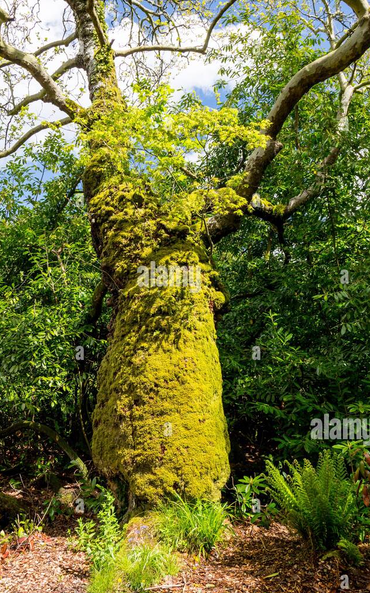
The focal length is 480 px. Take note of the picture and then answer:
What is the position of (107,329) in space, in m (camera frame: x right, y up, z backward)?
(-1.06, -0.45, -6.56)

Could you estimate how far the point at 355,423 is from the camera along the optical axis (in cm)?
460

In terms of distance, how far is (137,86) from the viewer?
16.0ft

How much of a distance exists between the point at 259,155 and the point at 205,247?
142 cm

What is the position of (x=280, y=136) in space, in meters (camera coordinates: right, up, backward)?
(1.40, 2.36, -7.19)

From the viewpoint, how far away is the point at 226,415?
6227mm

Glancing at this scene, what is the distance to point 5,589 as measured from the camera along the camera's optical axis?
12.9 ft

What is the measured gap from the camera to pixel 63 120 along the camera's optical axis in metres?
7.13

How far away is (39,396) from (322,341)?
3.38m

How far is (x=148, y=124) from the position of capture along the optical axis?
462 centimetres

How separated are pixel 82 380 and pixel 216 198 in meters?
2.86

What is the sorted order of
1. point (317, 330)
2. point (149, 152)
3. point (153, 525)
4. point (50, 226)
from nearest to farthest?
point (153, 525)
point (149, 152)
point (317, 330)
point (50, 226)

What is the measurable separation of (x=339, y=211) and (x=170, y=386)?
3344mm

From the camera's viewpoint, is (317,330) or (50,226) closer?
(317,330)

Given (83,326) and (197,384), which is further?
(83,326)

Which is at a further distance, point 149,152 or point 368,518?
point 149,152

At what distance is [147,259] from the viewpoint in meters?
5.29

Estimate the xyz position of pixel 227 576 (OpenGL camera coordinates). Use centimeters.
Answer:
(33, -218, -373)

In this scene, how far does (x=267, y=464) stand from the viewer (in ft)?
14.9

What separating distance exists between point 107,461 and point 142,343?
1221 mm

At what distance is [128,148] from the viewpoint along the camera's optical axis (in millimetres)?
5018

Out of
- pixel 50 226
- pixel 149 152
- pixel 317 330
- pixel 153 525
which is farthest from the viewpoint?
pixel 50 226

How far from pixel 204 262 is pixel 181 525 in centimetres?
276
